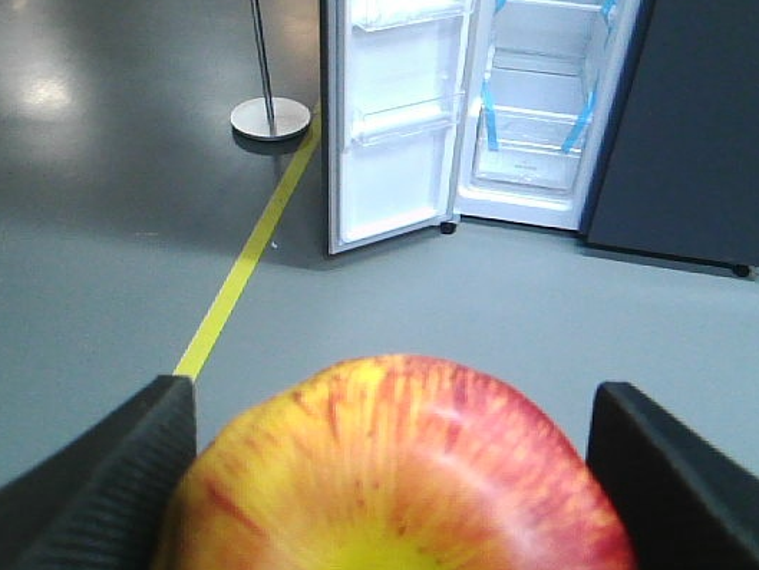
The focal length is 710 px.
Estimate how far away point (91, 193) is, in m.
2.12
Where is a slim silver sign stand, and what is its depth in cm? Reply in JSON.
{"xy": [270, 118], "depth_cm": 241.4}
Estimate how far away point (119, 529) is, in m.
0.09
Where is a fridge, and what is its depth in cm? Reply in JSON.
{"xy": [477, 46], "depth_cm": 168.8}
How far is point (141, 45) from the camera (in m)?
2.94
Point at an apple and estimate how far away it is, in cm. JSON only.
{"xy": [396, 487], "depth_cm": 9.1}
